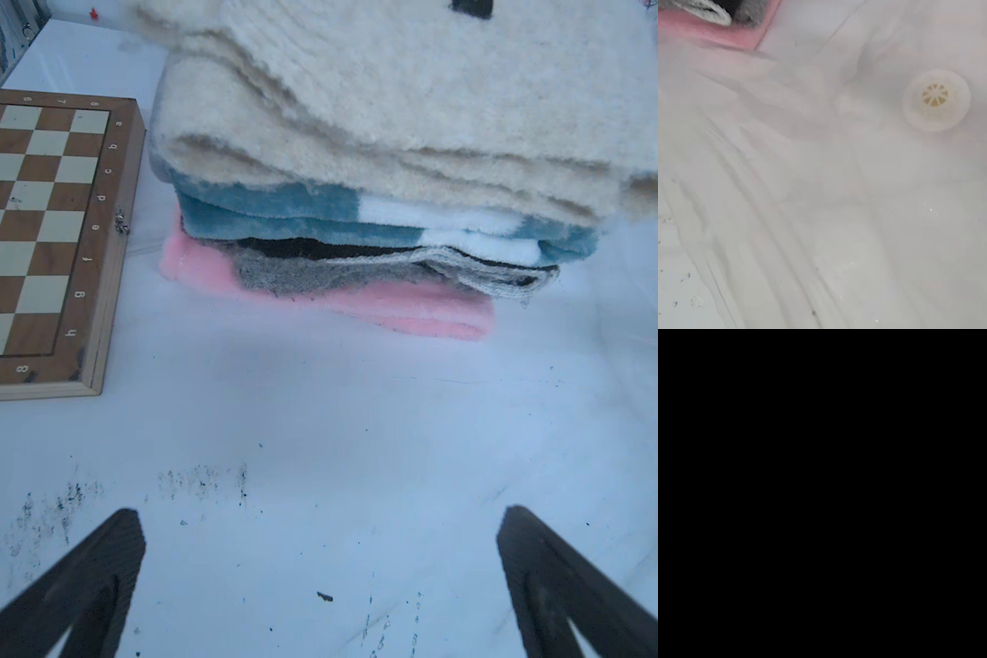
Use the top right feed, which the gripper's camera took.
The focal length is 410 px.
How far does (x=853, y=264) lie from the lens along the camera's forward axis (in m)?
0.313

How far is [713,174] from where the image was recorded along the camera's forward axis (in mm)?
389

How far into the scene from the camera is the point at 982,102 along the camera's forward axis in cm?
32.8

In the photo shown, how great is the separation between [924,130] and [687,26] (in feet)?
0.867

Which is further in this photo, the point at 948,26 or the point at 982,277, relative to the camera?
the point at 948,26

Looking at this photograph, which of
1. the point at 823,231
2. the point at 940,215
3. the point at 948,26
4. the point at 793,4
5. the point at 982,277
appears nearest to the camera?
the point at 982,277

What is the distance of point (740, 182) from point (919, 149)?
0.526ft

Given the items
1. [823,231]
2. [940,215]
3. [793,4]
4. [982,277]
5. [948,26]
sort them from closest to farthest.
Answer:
1. [982,277]
2. [940,215]
3. [823,231]
4. [948,26]
5. [793,4]

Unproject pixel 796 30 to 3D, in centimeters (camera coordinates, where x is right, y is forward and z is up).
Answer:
(-2.5, 42.1, 12.5)

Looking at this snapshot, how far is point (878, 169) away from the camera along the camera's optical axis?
335mm

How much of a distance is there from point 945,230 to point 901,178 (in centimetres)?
5.2

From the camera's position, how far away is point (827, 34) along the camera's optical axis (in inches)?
15.98

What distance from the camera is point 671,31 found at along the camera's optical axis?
48.1 cm

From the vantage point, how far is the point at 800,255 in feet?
1.082

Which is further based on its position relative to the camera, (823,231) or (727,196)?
(727,196)

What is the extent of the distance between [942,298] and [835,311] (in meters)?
0.078

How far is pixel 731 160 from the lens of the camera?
387mm

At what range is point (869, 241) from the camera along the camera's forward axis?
1.035 ft

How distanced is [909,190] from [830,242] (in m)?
0.073

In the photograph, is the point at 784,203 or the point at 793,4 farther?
the point at 793,4

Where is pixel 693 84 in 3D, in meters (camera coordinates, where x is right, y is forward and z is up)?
(-0.135, 0.439, 0.077)

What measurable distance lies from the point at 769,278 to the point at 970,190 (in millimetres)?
170

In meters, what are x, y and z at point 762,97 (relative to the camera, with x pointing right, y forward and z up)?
(-0.057, 0.402, 0.059)
